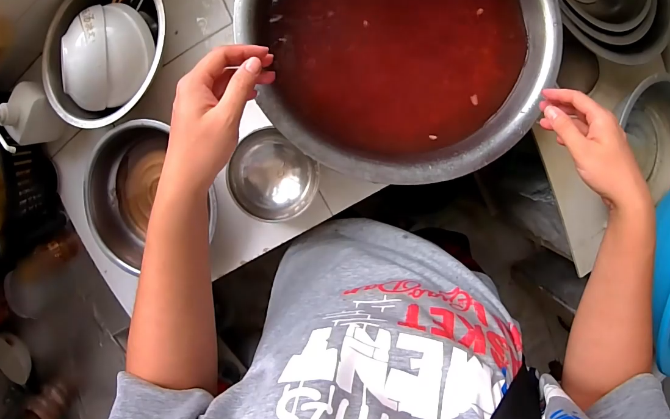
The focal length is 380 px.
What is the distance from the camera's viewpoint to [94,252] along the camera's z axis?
566 millimetres

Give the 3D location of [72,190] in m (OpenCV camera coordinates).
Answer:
(-0.462, -0.022, 0.538)

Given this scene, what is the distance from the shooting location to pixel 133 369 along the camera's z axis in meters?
0.310

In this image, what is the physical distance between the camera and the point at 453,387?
0.834 feet

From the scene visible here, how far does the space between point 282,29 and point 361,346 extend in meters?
0.379

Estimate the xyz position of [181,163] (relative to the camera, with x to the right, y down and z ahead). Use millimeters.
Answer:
(-126, -34, 286)

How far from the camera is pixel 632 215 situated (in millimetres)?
264

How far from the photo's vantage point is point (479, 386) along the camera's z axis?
25.3cm

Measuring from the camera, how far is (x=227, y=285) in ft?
5.119

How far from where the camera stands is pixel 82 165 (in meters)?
0.526

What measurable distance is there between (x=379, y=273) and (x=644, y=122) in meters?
0.612

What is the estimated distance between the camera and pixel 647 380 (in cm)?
23.0

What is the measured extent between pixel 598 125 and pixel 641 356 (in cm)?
24.0

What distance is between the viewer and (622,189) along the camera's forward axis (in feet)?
0.877

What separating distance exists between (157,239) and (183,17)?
37.7 centimetres

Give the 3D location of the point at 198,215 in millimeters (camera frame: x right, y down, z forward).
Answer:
(-116, 6, 305)

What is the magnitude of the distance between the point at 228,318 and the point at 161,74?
0.994m
